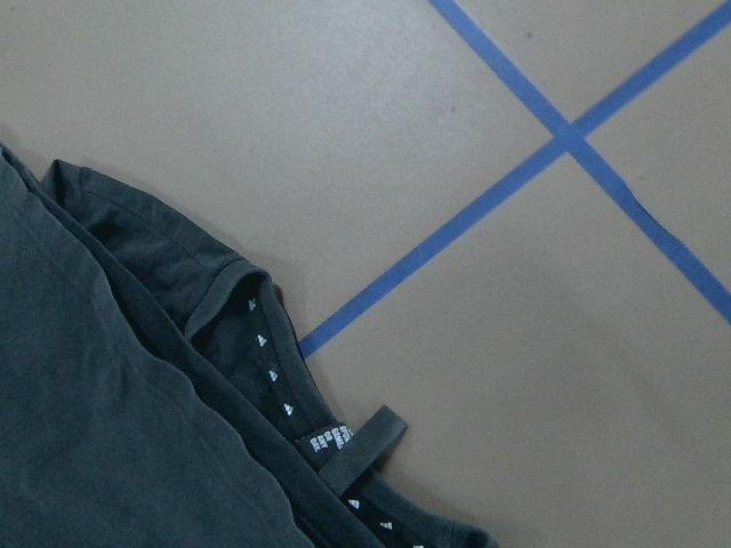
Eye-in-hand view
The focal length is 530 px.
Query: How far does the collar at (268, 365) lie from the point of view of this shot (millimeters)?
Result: 290
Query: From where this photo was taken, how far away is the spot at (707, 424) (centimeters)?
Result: 24.0
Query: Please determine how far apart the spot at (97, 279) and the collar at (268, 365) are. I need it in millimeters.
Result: 119
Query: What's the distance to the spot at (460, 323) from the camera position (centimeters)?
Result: 27.1
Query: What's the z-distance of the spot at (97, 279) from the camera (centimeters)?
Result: 31.4
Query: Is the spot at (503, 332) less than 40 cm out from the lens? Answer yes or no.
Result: yes
